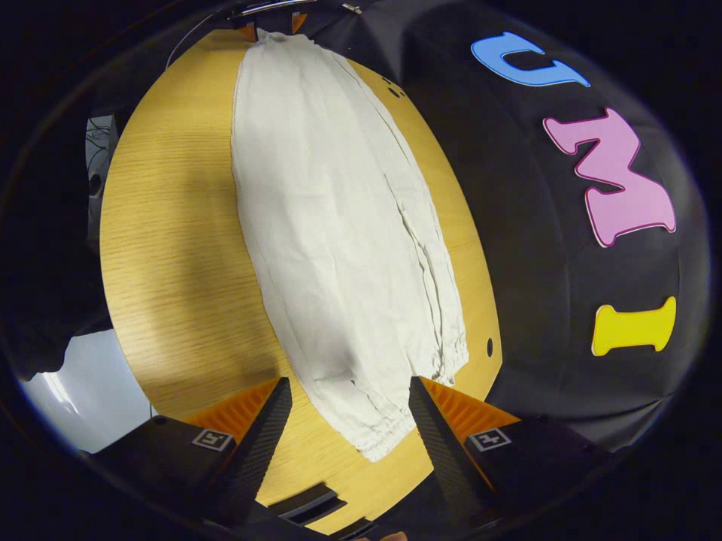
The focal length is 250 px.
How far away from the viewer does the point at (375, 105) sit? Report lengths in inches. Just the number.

16.2

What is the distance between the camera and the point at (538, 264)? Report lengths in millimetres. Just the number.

537

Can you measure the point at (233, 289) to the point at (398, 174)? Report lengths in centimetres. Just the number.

32.7

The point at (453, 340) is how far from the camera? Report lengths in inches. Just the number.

14.2

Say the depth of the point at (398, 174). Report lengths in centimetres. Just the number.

36.4

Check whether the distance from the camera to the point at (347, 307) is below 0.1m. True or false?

False

